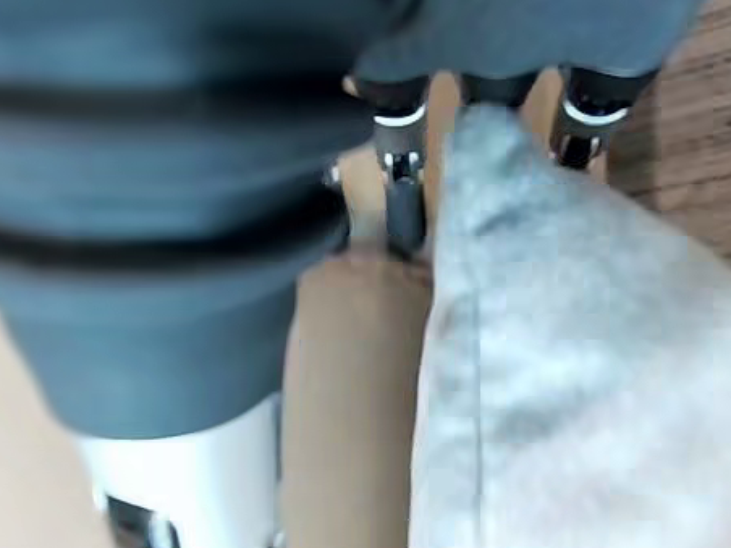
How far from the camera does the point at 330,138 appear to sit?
5.8 centimetres

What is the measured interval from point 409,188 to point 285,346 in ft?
0.24

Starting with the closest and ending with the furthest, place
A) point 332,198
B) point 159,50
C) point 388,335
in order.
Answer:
point 159,50 → point 332,198 → point 388,335

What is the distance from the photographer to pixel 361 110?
0.06 m

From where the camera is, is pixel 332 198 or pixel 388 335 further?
pixel 388 335

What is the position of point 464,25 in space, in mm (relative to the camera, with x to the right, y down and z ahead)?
(13, -32, 70)

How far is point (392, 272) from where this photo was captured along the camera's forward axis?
141 millimetres

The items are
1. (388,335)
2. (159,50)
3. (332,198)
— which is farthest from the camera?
(388,335)

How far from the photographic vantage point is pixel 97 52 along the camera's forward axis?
43mm

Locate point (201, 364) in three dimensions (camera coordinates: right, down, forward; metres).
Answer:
(-0.018, 0.010, 0.056)

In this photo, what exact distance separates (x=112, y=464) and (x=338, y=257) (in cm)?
7.8

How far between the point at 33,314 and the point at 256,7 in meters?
0.04

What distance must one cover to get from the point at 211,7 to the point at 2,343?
0.305ft

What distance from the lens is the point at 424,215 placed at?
14.0 centimetres

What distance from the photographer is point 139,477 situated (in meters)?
0.06

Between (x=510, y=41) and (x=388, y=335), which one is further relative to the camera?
(x=388, y=335)

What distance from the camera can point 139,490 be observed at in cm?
6.2

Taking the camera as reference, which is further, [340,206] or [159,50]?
[340,206]

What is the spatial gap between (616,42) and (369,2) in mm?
43

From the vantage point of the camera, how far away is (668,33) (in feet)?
0.27

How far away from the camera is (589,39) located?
0.247 ft

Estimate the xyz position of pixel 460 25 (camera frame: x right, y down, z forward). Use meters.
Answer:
(0.012, -0.031, 0.070)

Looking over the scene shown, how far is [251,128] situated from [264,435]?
1.58 inches
